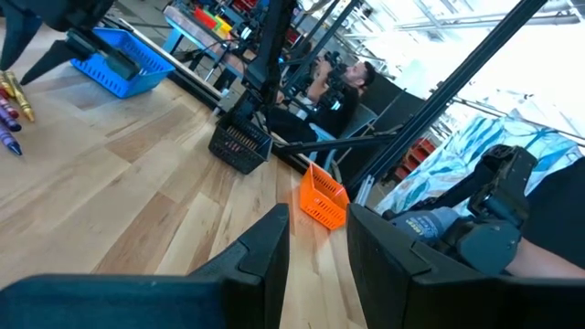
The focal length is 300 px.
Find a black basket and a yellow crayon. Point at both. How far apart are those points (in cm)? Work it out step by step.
Black basket: pixel (240, 144), depth: about 52.7 cm
Yellow crayon: pixel (19, 94), depth: about 32.8 cm
Offset in the image plane: about 21.6 cm
Depth offset = 52.7 - 32.8 = 19.9 cm
Straight-line distance = sqrt(offset in the image plane^2 + depth offset^2) = sqrt(21.6^2 + 19.9^2) = 29.4 cm
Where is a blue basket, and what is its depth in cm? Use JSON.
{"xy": [143, 83], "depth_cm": 49.5}
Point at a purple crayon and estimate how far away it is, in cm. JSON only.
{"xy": [15, 126], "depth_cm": 28.9}
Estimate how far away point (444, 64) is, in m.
3.883
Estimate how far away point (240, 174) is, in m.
0.554
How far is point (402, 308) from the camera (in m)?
0.064
